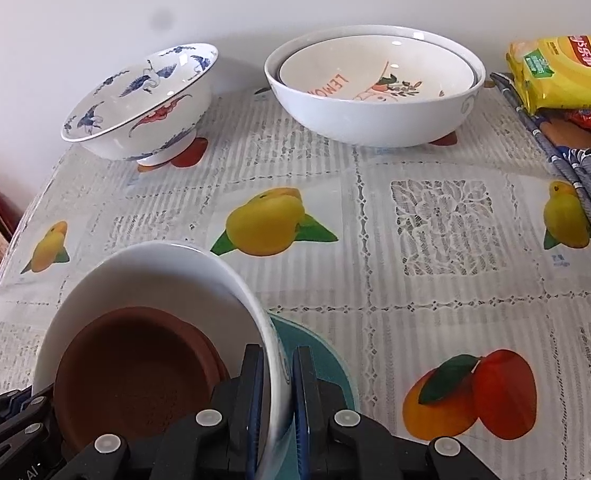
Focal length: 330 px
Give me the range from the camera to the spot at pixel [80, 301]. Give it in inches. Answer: 5.0
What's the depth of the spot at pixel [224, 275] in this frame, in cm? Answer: 11.5
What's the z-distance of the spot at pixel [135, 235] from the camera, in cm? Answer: 25.7
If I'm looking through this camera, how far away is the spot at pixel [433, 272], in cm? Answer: 19.3
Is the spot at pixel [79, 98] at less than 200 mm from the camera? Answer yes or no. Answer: no
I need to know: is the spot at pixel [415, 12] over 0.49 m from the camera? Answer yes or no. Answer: no
